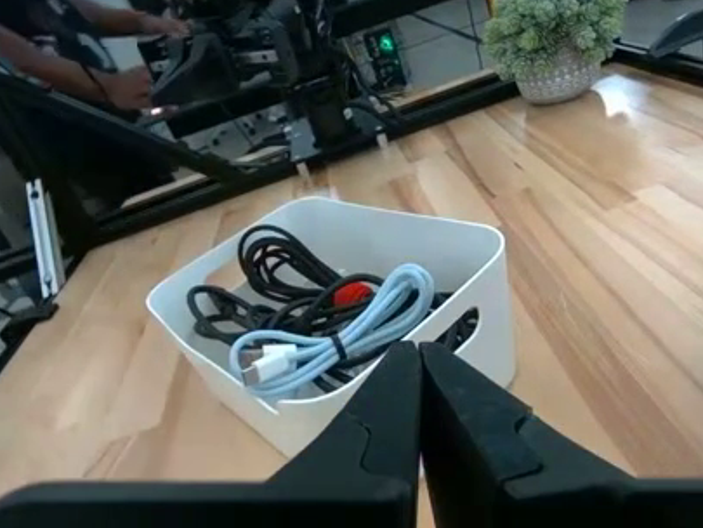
[request] In terms of depth, which comes first from the camera: the surface at (280,63) or the surface at (474,461)?
[reply] The surface at (474,461).
[request] Which one is closer up, the surface at (589,353) or the surface at (146,459)?
[reply] The surface at (589,353).
[request] How far from the camera would you say the surface at (410,4) is?
[reply] 1.066 m.
[request] At what distance from the camera does the surface at (651,136) appear?
[reply] 0.499 m.
[request] Report the depth value at the surface at (514,122).
[reply] 0.639 m.
